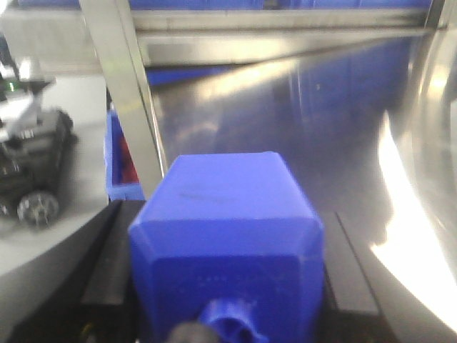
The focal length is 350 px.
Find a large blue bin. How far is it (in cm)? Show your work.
Position in the image: (227, 235)
Edge pixels: (131, 247), (322, 247)
Apparent size = 322 - 131 = 191 px
Actual size ~ 4.0 cm
Depth = focal length * actual size / apparent size = 350 * 4.0 / 191 = 7.3 cm
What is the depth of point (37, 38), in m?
0.538
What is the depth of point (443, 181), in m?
0.364
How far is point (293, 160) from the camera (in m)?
0.409
